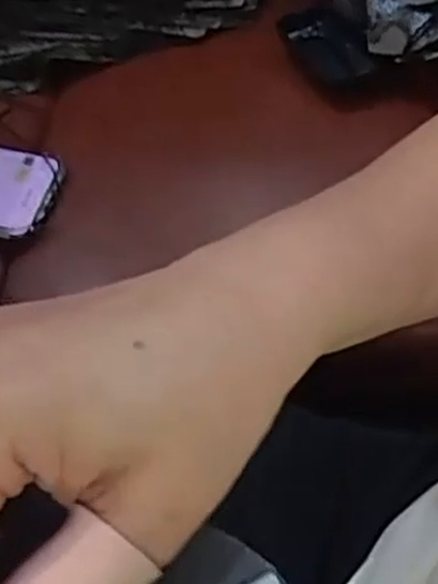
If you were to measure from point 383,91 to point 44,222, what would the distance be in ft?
0.924

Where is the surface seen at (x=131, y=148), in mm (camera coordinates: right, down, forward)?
(-70, -117, 663)

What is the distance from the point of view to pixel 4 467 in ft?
0.565

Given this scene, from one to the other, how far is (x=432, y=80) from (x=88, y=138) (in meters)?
0.282

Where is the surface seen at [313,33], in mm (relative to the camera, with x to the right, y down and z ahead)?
(82, -223, 683)

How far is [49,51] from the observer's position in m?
0.737

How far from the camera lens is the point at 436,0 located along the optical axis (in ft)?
1.838

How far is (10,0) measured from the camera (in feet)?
2.368

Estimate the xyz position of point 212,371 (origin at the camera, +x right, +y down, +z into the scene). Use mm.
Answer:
(-1, 19, 194)

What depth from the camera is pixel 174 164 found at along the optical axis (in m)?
0.663

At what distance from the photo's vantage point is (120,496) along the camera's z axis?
18.0 centimetres

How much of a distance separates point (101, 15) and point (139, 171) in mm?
158

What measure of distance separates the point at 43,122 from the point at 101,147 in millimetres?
53

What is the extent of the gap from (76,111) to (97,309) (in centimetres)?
51.7

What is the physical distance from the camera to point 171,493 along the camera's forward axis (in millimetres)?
181

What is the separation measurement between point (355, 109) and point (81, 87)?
24.2 cm

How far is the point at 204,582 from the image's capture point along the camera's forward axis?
197 millimetres

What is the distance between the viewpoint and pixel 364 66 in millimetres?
615
